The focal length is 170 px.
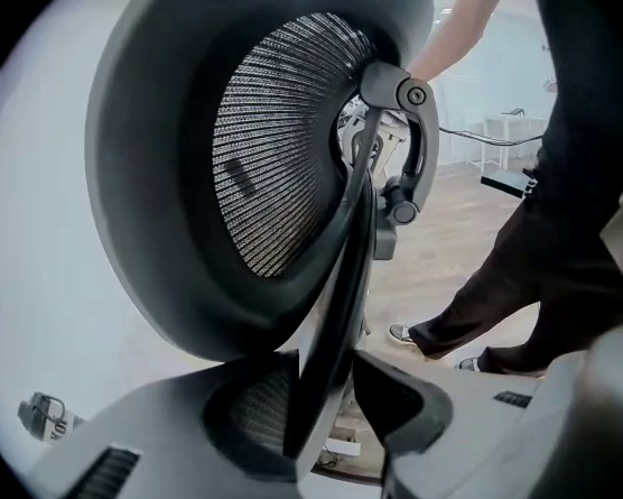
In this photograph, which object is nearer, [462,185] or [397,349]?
[397,349]

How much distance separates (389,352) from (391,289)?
47.8cm

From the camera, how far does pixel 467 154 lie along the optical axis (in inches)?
77.72

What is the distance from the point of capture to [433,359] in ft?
2.228

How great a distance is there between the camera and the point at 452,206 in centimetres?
147.2

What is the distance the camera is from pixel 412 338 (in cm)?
79.1

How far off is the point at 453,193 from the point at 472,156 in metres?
1.379

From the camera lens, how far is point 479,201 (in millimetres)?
1310

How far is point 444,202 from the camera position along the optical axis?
1.592 m

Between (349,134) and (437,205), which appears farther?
(437,205)

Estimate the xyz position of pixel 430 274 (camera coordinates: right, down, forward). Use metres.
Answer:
(0.892, 0.175, 1.077)

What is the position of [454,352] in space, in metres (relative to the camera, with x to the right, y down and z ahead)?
(0.782, 0.565, 0.641)

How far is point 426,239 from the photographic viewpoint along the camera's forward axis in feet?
4.423

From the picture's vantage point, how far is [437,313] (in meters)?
0.853

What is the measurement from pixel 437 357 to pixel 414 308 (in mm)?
355

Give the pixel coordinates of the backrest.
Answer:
[272,145]

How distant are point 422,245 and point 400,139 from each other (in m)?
1.370
